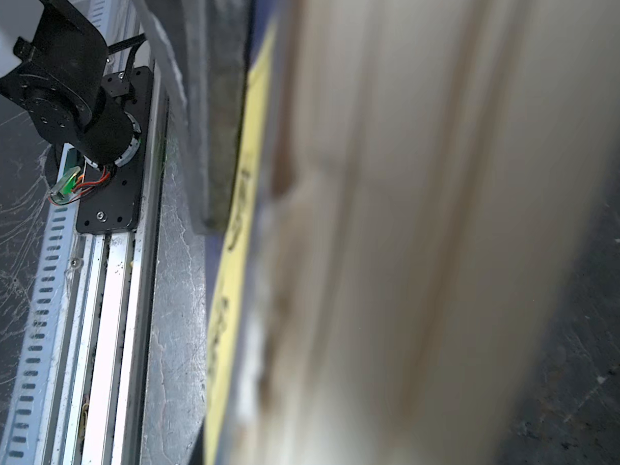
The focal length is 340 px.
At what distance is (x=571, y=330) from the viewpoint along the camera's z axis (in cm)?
27.9

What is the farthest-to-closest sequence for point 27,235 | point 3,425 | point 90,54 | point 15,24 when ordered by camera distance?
point 27,235
point 3,425
point 90,54
point 15,24

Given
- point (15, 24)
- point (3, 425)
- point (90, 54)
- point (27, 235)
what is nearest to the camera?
point (15, 24)

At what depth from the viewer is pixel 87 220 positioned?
330 millimetres

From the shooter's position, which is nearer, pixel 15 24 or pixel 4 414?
pixel 15 24

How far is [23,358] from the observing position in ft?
0.96

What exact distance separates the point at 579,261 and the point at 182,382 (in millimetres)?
318

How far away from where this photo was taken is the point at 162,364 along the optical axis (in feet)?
0.94

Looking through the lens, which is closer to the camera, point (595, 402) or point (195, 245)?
point (595, 402)

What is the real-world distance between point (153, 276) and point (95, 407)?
122 mm

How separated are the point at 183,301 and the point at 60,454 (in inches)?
6.50

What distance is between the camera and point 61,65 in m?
0.23

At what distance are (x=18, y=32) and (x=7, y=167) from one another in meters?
0.25

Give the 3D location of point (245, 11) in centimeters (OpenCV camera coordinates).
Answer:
(-1.1, -3.4, 5.5)

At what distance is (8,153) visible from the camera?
14.88 inches

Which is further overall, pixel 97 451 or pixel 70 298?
pixel 70 298

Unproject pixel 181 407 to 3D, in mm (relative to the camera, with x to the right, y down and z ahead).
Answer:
(-111, 140, 276)

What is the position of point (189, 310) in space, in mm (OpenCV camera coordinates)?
(-113, 68, 301)

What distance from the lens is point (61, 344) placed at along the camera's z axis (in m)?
0.30

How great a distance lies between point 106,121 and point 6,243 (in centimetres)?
19.2

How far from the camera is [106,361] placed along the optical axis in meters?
0.29

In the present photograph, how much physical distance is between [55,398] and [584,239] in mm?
457

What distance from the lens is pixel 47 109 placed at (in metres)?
0.24
